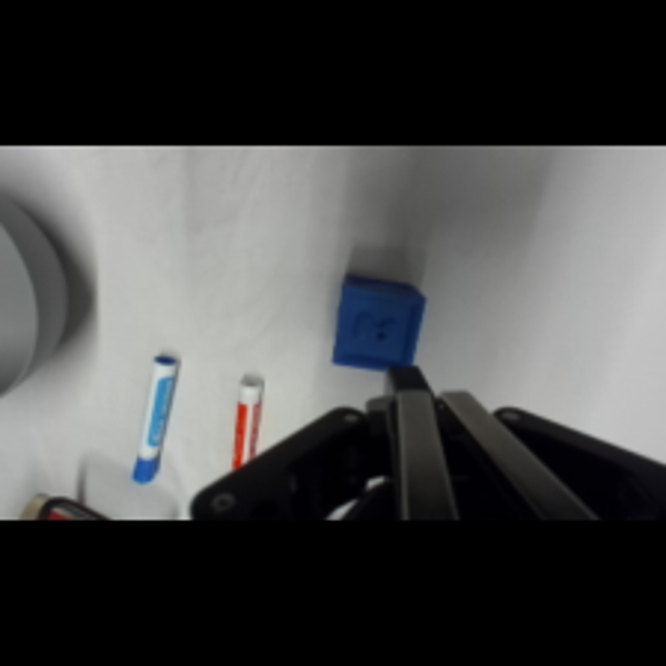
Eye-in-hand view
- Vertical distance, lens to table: 27.5 cm
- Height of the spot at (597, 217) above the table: 0.0 cm
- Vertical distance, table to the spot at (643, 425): 0.0 cm
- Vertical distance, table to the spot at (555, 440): 18.5 cm
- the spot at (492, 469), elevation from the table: 20.0 cm
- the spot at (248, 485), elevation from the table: 20.4 cm
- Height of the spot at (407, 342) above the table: 5.0 cm
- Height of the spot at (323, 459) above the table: 18.7 cm
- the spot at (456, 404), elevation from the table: 17.2 cm
